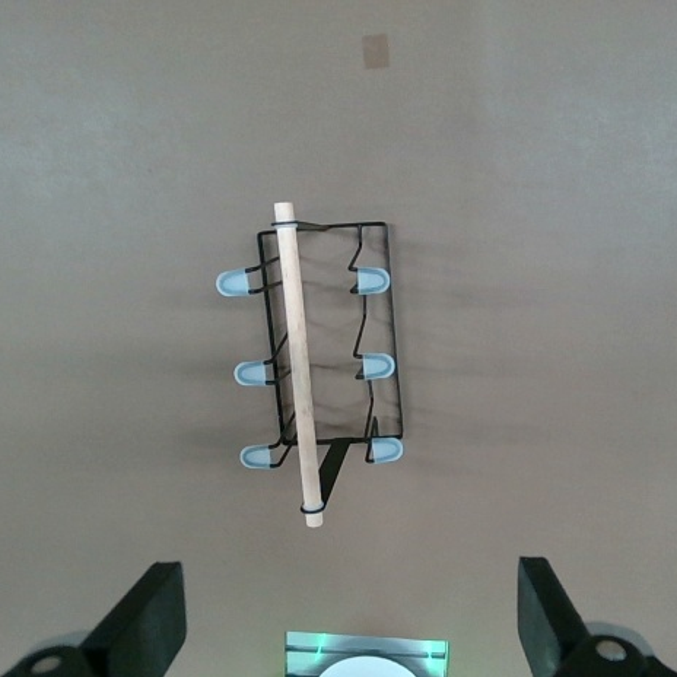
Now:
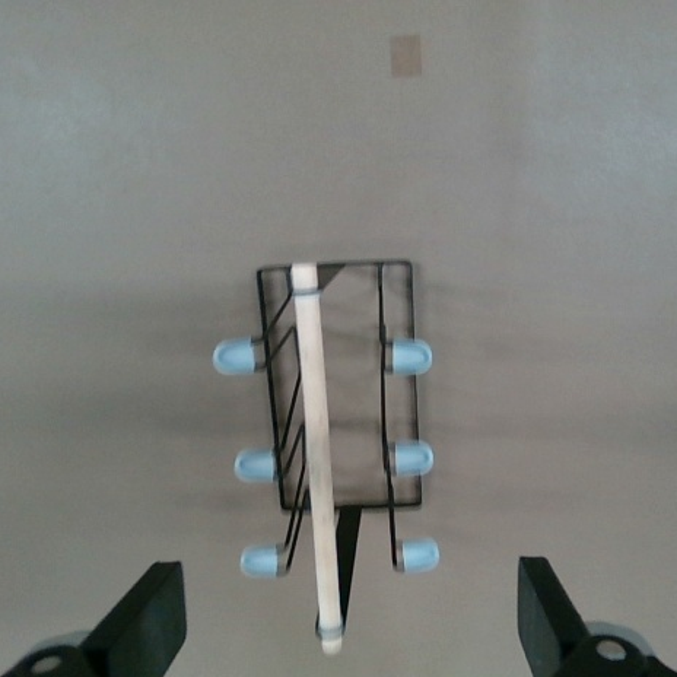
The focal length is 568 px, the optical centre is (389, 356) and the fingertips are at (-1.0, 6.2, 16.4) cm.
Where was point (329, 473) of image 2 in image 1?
[307, 374]
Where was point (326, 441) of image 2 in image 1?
[304, 346]
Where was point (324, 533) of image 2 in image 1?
[304, 422]
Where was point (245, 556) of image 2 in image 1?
[244, 451]
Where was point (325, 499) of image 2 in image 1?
[304, 394]
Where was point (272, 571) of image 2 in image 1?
[266, 463]
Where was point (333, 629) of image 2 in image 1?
[315, 510]
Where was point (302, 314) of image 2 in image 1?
[282, 241]
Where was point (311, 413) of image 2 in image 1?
[291, 323]
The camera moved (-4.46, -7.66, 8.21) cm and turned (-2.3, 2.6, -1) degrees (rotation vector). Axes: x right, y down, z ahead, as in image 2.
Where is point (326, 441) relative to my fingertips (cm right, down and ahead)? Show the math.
In image 1: (304, 346)
Lens distortion: small
With the camera's turn undone = (304, 346) rotated by (2.3, -2.6, 1) degrees = (278, 321)
Parallax in y = 321 − 441 = -120 px
Pixels from centre = 321 − 356 = -35 px
Depth = (focal length × move down − pixels from centre × move ahead) / parallax = (568 × (-7.66) − (-35) × 8.21) / (-120) = (-4350.88 − (-287.35)) / (-120) = -4063.53 / (-120) = 33.9 cm
Right of the camera = (x − centre x) × depth / focal length = (326 − 389) × 33.9 / 568 = -3.8 cm
Down from the camera = (y − centre y) × depth / focal length = (441 − 356) × 33.9 / 568 = 5.1 cm
Offset = (right, down, depth) − fingertips = (-3.8, 5.1, 33.9) − (-1.0, 6.2, 16.4) = (-2.8, -1.1, 17.5) cm
Is that point where the fingertips would close? no
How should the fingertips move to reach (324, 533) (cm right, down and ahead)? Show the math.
In image 1: (304, 422)
Lens distortion: small
With the camera's turn undone = (304, 422) rotated by (2.3, -2.6, 1) degrees = (277, 398)
Parallax in y = 398 − 533 = -135 px
Pixels from centre = 398 − 356 = 42 px
Depth = (focal length × move down − pixels from centre × move ahead) / parallax = (568 × (-7.66) − 42 × 8.21) / (-135) = (-4350.88 − 344.82) / (-135) = -4695.7 / (-135) = 34.8 cm
Right of the camera = (x − centre x) × depth / focal length = (324 − 389) × 34.8 / 568 = -4.0 cm
Down from the camera = (y − centre y) × depth / focal length = (533 − 356) × 34.8 / 568 = 10.8 cm
Offset = (right, down, depth) − fingertips = (-4.0, 10.8, 34.8) − (-1.0, 6.2, 16.4) = (-3.0, 4.6, 18.4) cm
Is that point where the fingertips would close? no
